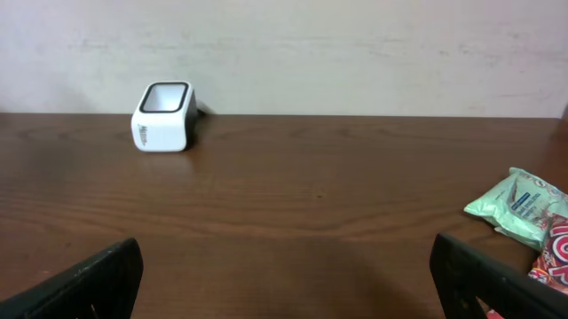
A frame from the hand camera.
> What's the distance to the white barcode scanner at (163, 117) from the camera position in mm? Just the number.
456
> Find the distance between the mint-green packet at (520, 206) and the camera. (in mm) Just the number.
330
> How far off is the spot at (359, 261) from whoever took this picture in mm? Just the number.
290
